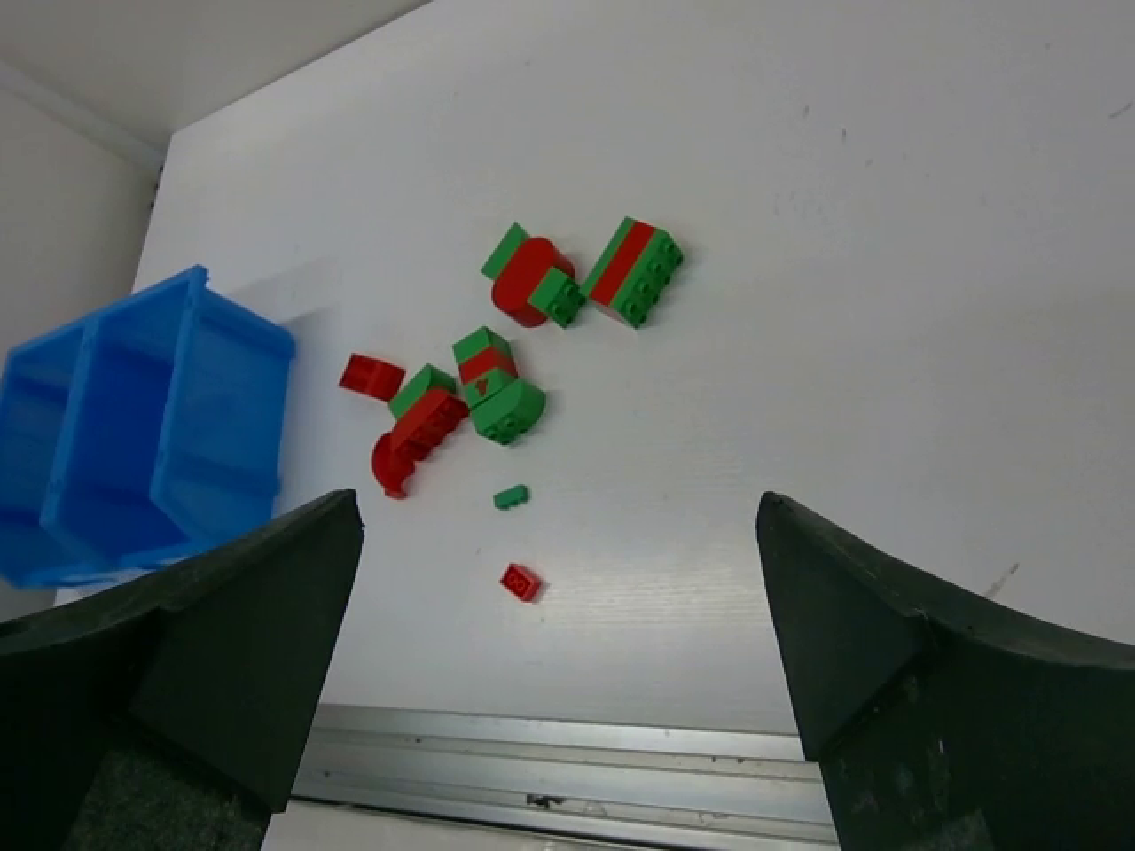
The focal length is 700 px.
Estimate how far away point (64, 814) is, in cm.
6.9
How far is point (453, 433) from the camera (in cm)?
54.3
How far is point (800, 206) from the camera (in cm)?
45.9
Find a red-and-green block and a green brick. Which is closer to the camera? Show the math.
Red-and-green block: at (641, 261), depth ≈ 46.9 cm
Green brick: at (428, 376), depth ≈ 53.1 cm
Comparison: 46.9 < 53.1
Answer: red-and-green block
